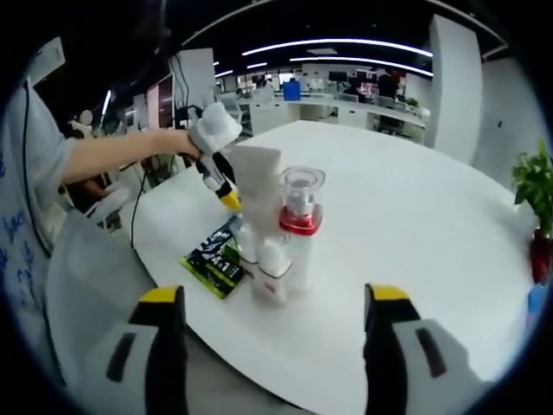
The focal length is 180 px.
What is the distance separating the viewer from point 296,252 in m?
0.173

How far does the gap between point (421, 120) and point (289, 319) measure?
10.201 ft

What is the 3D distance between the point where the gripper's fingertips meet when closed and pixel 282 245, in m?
0.038

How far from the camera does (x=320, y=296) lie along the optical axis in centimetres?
22.2

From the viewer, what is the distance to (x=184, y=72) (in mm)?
3057

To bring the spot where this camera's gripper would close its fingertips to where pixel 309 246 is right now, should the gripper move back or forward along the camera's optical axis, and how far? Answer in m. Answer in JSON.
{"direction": "forward", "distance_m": 0.044}

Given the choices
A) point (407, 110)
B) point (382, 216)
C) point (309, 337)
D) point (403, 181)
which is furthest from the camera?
point (407, 110)

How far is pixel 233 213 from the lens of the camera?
37.9 centimetres

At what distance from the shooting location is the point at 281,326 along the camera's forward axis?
7.53 inches

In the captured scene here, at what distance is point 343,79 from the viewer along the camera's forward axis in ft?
12.719

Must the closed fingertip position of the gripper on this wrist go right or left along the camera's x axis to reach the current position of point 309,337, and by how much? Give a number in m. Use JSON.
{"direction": "right", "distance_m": 0.030}

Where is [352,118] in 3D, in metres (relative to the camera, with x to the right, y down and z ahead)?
(0.985, -1.139, 2.004)

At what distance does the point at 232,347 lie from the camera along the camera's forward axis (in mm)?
168

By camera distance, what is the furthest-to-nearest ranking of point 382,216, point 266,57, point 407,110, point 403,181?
point 266,57, point 407,110, point 403,181, point 382,216

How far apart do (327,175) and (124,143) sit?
0.482 metres

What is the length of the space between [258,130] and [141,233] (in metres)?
2.976

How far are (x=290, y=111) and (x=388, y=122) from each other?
1699 millimetres

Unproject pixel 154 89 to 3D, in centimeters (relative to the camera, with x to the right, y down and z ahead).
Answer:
(-54.5, -52.4, 55.1)

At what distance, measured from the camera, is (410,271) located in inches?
8.84

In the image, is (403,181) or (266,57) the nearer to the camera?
(403,181)

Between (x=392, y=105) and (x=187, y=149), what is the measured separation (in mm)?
3734

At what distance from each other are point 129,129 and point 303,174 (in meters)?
1.695

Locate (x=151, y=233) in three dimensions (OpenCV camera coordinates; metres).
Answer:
(-0.283, 0.063, 0.342)

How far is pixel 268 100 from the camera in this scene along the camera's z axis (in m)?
2.697

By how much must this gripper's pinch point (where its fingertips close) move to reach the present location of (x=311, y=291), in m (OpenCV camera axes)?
(0.038, 0.063, 0.101)

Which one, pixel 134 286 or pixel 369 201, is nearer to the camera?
pixel 134 286
